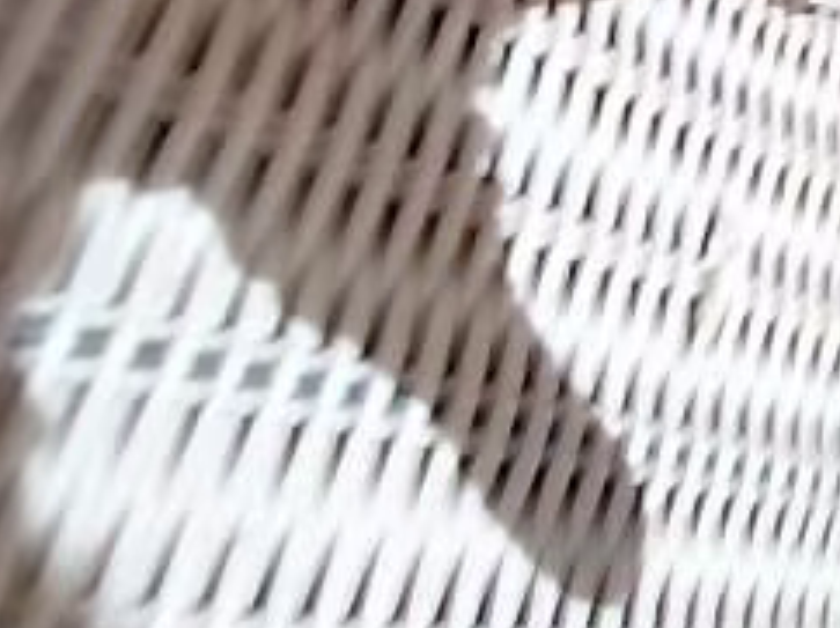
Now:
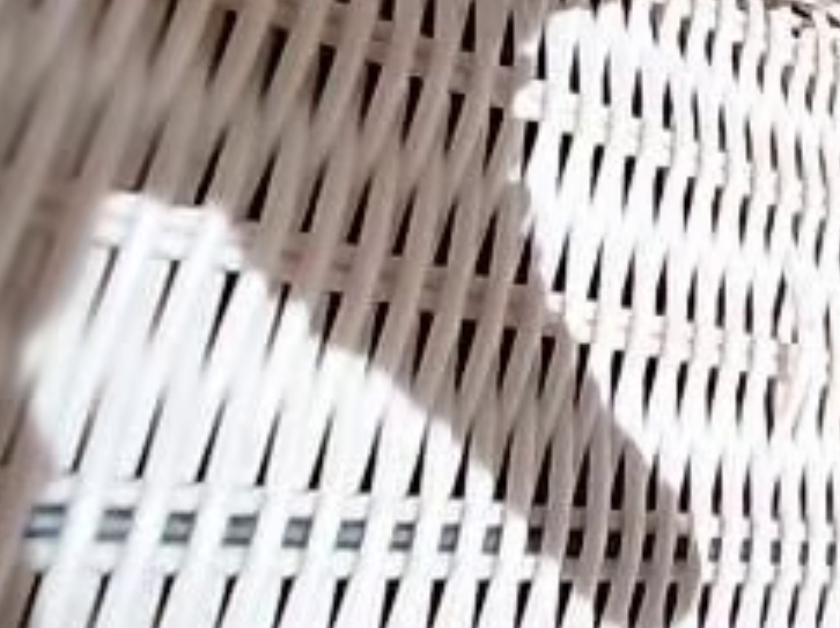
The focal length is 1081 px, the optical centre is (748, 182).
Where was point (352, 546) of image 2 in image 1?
[307, 397]
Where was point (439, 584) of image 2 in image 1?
[386, 443]
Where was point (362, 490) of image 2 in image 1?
[322, 348]
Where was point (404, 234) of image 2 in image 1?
[379, 126]
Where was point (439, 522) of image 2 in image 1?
[389, 387]
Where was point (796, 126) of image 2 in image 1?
[744, 68]
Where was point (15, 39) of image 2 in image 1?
out of view
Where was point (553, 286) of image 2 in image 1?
[518, 191]
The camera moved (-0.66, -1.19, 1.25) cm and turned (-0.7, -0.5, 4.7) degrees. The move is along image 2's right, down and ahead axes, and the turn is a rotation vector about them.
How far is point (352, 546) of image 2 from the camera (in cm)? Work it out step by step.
Same point in image 1: (307, 397)
Lens distortion: small
Without the rotation = (307, 397) rotated by (0.7, 0.5, -4.7) degrees = (337, 417)
Shift in y = 417 - 546 = -129 px
Pixels from centre = 417 - 182 = 235 px
Depth = (focal length · move down - pixels from centre · move ahead) / shift = (1081 · (-1.19) - 235 · 1.25) / (-129) = (-1286.39 - 293.75) / (-129) = -1580.14 / (-129) = 12.2 cm
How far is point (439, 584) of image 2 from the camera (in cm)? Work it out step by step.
Same point in image 1: (386, 443)
Lens distortion: small
Without the rotation = (386, 443) rotated by (0.7, 0.5, -4.7) degrees = (419, 457)
Shift in y = 457 - 584 = -127 px
Pixels from centre = 457 - 182 = 275 px
Depth = (focal length · move down - pixels from centre · move ahead) / shift = (1081 · (-1.19) - 275 · 1.25) / (-127) = (-1286.39 - 343.75) / (-127) = -1630.14 / (-127) = 12.8 cm
